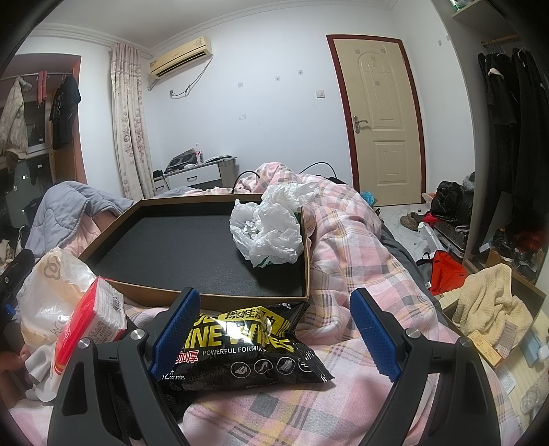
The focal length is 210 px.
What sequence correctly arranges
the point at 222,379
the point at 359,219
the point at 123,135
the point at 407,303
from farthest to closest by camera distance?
the point at 123,135 → the point at 359,219 → the point at 407,303 → the point at 222,379

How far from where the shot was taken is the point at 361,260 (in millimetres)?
273

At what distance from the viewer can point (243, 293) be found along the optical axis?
18.4 centimetres

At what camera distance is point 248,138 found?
6.183 ft

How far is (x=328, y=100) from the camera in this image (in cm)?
162.5

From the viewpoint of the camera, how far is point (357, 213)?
454 millimetres

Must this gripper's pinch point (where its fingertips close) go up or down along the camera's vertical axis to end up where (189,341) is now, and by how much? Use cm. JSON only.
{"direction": "down", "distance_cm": 2.3}

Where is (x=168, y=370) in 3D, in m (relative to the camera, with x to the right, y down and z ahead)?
(-0.041, 0.053, 0.063)

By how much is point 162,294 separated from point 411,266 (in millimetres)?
496

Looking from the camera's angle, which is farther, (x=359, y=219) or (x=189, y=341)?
(x=359, y=219)

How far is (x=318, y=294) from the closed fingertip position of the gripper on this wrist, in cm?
8.0

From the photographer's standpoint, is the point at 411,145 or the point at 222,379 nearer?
the point at 222,379

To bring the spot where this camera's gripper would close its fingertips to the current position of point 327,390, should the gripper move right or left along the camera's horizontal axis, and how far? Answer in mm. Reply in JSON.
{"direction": "right", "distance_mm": 29}

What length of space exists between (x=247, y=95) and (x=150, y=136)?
45.62 inches

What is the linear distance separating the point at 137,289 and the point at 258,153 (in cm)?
197.1

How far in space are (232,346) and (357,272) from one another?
0.213 metres

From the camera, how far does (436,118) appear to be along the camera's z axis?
1.243 meters

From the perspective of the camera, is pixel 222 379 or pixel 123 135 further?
pixel 123 135

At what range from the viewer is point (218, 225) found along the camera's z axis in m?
0.292

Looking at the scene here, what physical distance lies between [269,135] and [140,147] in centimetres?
124.3

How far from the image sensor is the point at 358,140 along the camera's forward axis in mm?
1723

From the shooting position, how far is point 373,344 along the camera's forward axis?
0.255 feet

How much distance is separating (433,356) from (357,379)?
0.061 m

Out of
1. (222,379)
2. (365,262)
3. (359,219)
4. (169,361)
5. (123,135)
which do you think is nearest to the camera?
(169,361)

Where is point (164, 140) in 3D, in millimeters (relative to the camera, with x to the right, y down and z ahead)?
(-1219, -1069, 1976)

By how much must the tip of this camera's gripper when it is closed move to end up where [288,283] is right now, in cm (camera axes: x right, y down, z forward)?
(1.3, 0.7, 6.3)

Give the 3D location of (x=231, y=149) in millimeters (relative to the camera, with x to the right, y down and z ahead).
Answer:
(-411, -853, 1951)
